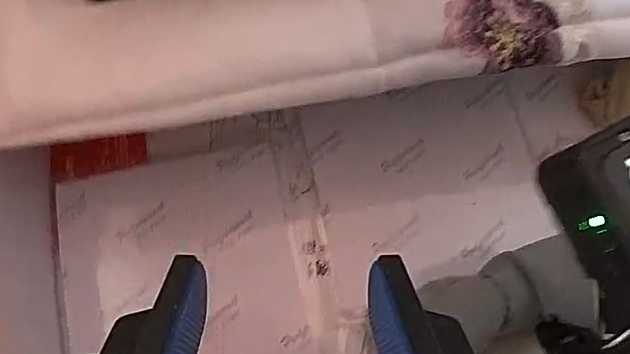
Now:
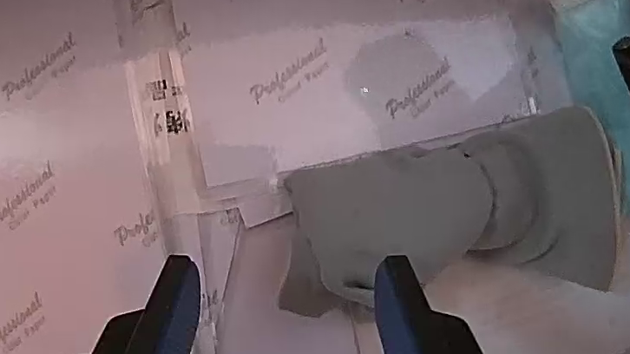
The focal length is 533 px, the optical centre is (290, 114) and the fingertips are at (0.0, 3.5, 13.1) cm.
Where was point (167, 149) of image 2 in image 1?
[317, 286]
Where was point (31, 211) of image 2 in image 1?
[221, 326]
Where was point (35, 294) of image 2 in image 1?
out of view
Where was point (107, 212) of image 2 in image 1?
[275, 326]
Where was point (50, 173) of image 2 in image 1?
[236, 301]
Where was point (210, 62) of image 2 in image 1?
[344, 226]
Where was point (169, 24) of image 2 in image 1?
[316, 203]
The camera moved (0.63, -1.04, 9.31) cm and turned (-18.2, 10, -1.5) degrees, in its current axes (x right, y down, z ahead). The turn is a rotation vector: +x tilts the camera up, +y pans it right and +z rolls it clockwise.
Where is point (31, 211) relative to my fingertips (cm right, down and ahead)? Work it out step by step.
In image 1: (221, 326)
Lens distortion: too large to triangulate
Estimated depth ~ 15.6 cm
Right of the camera ~ -8.4 cm
Down from the camera ~ 3.1 cm
Offset = (right, down, depth) - fingertips = (-8.4, 3.1, 15.6) - (0.0, 3.5, 13.1) = (-8.4, -0.4, 2.5) cm
Between the fingers? no
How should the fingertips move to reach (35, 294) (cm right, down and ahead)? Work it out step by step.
In image 1: out of view, so can't triangulate
Estimated depth ~ 15.3 cm
Right of the camera ~ -8.4 cm
Down from the camera ~ 5.9 cm
Offset = (right, down, depth) - fingertips = (-8.4, 5.9, 15.3) - (0.0, 3.5, 13.1) = (-8.4, 2.4, 2.2) cm
Between the fingers? no
